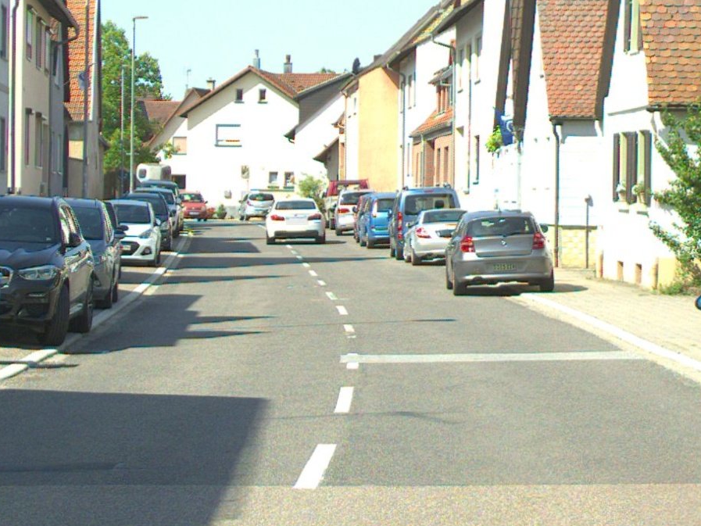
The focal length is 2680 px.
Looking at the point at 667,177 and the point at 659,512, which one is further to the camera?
the point at 667,177

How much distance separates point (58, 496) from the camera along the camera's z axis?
1460 centimetres

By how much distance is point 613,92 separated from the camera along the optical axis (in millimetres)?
59217

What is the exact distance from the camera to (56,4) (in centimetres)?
7383

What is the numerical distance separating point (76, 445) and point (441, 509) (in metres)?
4.52

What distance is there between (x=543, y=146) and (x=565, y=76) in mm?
4145

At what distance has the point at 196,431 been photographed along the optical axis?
19.3 meters

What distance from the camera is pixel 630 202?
51490 millimetres

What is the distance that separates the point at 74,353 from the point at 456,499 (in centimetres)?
1535

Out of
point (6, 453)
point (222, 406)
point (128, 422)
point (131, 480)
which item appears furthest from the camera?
point (222, 406)

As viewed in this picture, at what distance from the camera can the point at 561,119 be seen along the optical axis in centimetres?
6350

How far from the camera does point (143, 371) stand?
27.1m

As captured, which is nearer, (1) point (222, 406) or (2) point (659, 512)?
(2) point (659, 512)

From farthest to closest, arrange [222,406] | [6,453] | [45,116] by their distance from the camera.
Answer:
[45,116], [222,406], [6,453]

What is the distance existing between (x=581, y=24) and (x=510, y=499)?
4669cm

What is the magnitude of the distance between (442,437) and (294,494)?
14.3 ft

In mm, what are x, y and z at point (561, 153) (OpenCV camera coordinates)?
(5041, -2602, 64013)

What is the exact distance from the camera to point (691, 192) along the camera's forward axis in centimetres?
4525

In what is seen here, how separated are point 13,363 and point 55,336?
4.72m

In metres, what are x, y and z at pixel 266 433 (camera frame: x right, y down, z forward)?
(-0.60, 1.22, 19.33)

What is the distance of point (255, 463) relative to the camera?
54.8 feet

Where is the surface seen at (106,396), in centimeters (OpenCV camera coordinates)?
(-210, 115, 2316)

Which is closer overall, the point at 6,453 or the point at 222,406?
the point at 6,453
